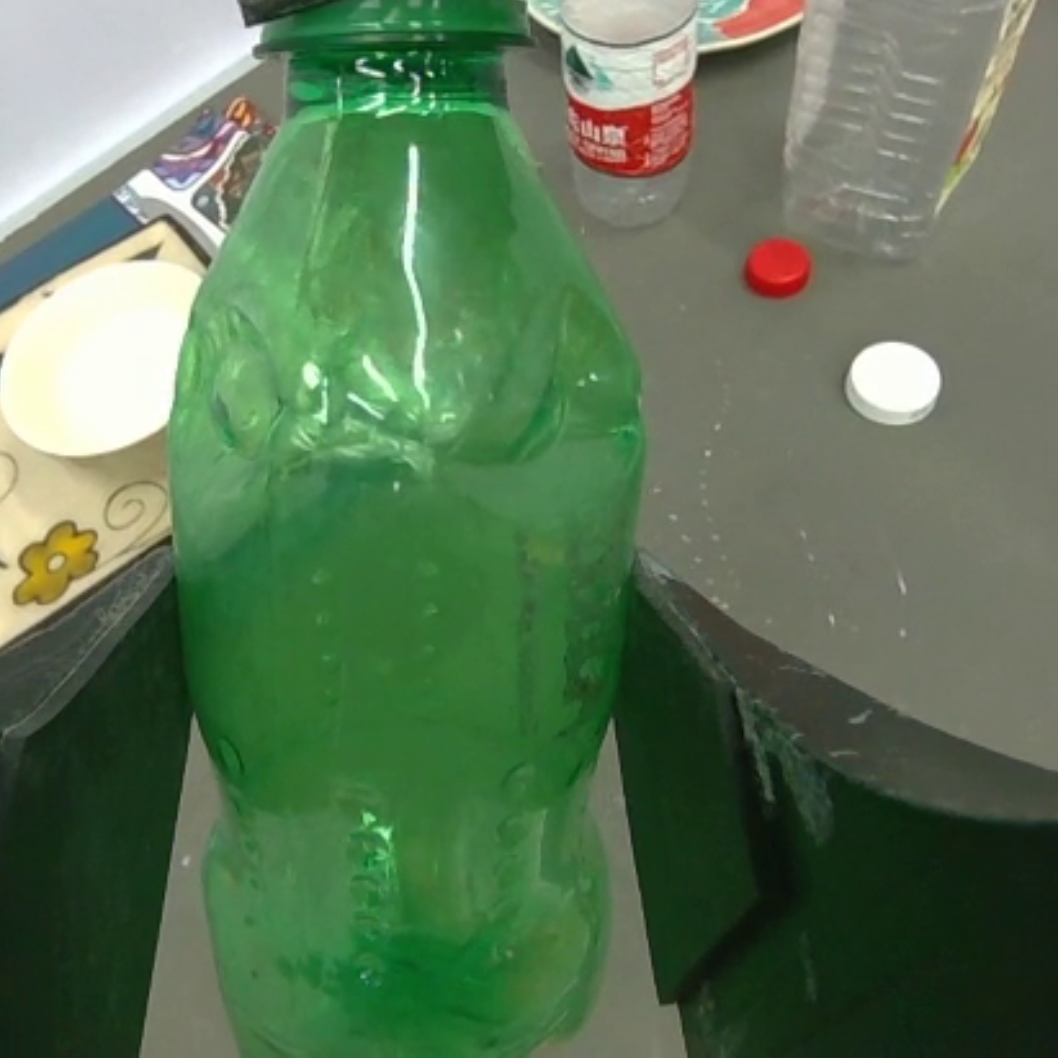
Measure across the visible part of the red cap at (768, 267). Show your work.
True size ~ 3.2 cm
Opposite edges: (745, 267), (809, 267)
Size in the image = 809 - 745 = 64 px
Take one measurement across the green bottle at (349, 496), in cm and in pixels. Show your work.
True size ~ 5.5 cm
Opposite edges: (176, 496), (637, 496)
Size in the image = 637 - 176 = 461 px
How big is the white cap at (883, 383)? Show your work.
True size ~ 4.0 cm
Opposite edges: (848, 383), (940, 383)
Size in the image = 940 - 848 = 92 px
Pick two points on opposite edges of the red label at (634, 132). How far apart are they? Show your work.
True size ~ 6.2 cm
Opposite edges: (569, 137), (693, 129)
Size in the image = sqrt((693 - 569)**2 + (137 - 129)**2) = 124 px
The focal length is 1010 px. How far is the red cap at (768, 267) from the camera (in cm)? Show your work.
Distance = focal length * true size / size in the image = 1010 * 3.2 / 64 = 50.5 cm
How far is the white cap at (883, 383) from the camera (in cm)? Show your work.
Distance = focal length * true size / size in the image = 1010 * 4.0 / 92 = 43.9 cm
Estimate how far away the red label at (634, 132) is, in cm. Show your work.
Distance = focal length * true size / size in the image = 1010 * 6.2 / 124 = 50.5 cm
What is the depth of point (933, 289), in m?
0.499
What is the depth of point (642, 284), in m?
0.538
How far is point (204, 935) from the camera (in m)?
0.412
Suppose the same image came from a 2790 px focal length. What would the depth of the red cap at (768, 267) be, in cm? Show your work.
Distance = focal length * true size / size in the image = 2790 * 3.2 / 64 = 139.5 cm
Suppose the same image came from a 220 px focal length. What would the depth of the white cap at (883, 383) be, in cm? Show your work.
Distance = focal length * true size / size in the image = 220 * 4.0 / 92 = 9.6 cm
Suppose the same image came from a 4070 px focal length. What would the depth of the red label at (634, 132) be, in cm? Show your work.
Distance = focal length * true size / size in the image = 4070 * 6.2 / 124 = 203.5 cm
